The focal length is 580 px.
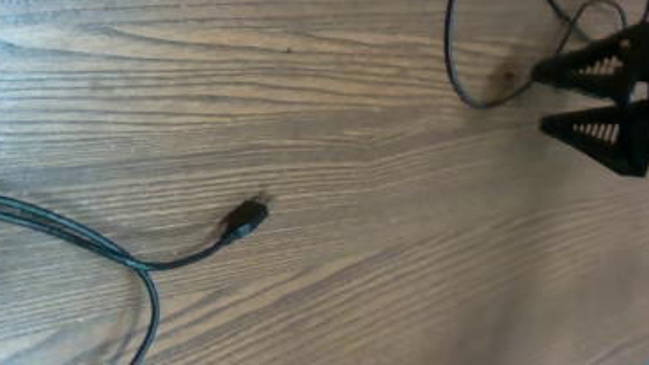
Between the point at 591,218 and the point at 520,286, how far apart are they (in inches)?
5.39

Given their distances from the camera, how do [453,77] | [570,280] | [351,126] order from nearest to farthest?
[351,126] < [453,77] < [570,280]

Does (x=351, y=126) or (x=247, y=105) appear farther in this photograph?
(x=351, y=126)

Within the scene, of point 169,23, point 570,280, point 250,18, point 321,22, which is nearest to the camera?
point 169,23

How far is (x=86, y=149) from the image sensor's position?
301 millimetres

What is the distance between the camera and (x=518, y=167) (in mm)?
577

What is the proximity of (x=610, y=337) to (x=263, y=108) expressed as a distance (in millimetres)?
602

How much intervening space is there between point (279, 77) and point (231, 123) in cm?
4.7

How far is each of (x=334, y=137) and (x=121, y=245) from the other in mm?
172

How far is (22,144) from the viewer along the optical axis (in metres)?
0.278

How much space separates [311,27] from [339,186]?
11.3 centimetres

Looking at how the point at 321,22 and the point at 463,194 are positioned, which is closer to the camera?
the point at 321,22

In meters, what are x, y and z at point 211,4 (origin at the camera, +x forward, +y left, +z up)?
(0.344, 0.067, 0.105)

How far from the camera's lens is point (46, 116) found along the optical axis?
0.285 meters

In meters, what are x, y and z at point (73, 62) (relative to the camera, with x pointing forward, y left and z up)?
(0.292, 0.132, 0.064)

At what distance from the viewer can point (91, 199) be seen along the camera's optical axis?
30.6 centimetres

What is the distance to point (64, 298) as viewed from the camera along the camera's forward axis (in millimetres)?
300

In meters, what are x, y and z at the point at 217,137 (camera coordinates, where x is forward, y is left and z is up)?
(0.356, 0.067, 0.028)

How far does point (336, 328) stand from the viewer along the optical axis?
445 millimetres

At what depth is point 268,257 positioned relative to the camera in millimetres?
393

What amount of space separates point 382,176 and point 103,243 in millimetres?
227

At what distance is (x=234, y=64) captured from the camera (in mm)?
359

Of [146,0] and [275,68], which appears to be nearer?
[146,0]
